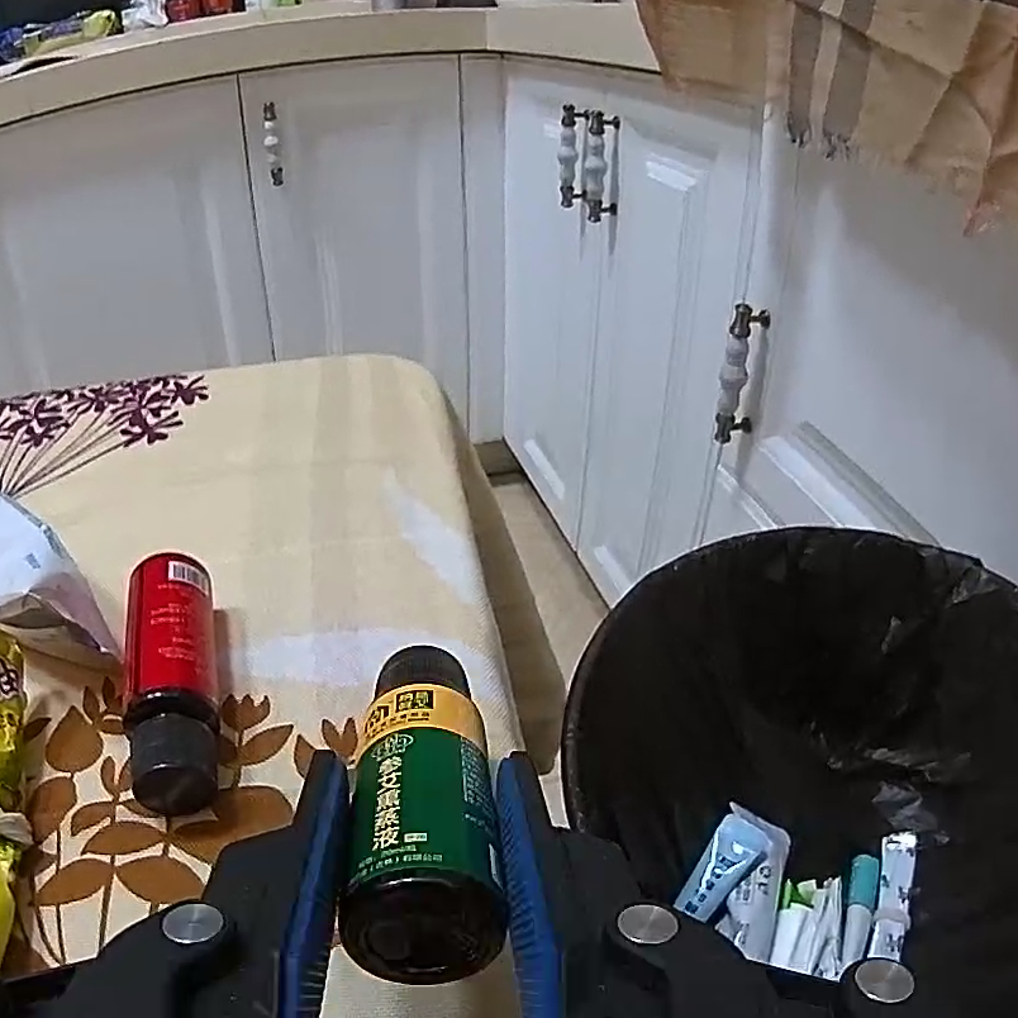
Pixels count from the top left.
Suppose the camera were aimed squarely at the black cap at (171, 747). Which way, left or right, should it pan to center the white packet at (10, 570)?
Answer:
Left
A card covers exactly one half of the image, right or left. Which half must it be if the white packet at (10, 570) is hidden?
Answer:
Left
